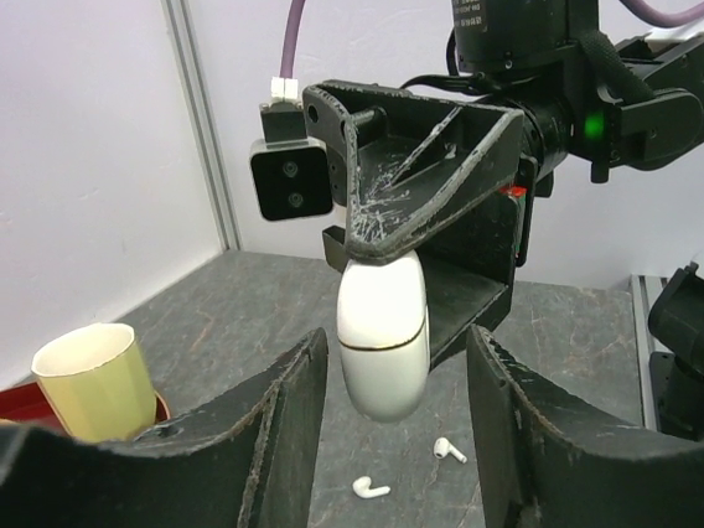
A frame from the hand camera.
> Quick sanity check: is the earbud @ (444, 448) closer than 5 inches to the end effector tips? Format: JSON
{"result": false}
